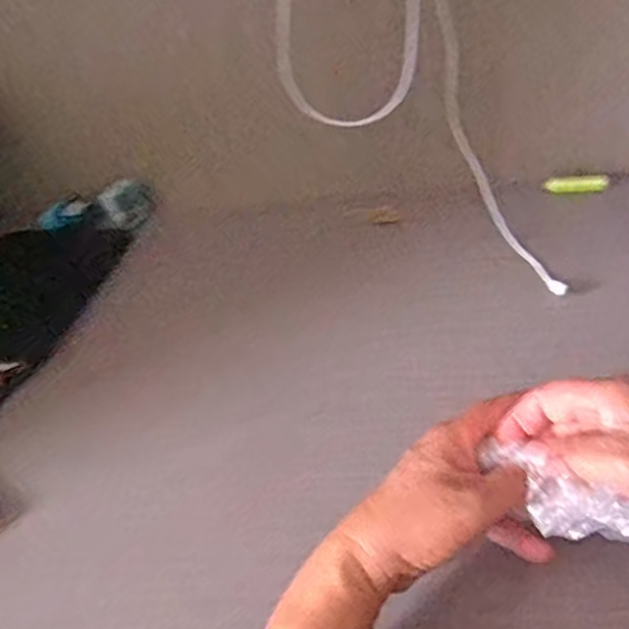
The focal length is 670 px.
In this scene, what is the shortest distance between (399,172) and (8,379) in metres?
0.40

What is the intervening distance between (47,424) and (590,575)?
420mm

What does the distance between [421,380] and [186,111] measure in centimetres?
41.4

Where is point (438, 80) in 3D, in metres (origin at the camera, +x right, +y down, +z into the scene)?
(0.118, -0.221, 0.636)

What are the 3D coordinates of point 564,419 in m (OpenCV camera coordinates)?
(0.136, 0.057, 0.352)

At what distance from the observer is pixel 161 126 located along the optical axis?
2.510 ft

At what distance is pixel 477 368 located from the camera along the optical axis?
21.24 inches

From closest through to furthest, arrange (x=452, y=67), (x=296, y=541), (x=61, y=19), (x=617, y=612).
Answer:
(x=617, y=612)
(x=296, y=541)
(x=452, y=67)
(x=61, y=19)

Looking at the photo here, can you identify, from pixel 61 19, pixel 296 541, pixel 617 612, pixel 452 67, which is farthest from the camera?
pixel 61 19

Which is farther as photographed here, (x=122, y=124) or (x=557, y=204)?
(x=122, y=124)

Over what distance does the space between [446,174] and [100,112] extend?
1.253 ft

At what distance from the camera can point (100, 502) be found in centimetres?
50.0

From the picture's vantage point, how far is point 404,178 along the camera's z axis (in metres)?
0.67

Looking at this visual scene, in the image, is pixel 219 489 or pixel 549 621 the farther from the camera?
pixel 219 489

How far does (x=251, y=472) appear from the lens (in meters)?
0.51

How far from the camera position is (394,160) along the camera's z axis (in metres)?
0.66

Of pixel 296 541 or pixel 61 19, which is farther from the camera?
pixel 61 19

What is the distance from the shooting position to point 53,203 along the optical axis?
0.79 m

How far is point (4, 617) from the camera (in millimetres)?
449

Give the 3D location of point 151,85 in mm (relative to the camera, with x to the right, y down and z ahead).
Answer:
(-172, -245, 751)

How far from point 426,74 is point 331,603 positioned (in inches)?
19.32

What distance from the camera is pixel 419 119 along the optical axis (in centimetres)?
65.2

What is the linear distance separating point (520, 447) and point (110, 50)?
1.984 ft
